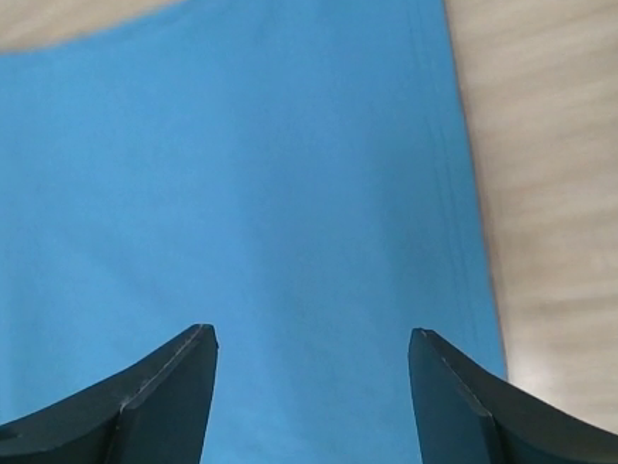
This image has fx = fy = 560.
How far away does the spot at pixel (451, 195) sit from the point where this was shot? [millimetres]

252 millimetres

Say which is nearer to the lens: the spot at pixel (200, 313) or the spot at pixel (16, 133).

the spot at pixel (200, 313)

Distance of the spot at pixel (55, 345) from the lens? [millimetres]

374 millimetres

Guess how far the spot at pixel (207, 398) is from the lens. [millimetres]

136 millimetres

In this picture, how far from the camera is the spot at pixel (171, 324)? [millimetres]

328 millimetres

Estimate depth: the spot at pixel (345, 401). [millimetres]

279 millimetres

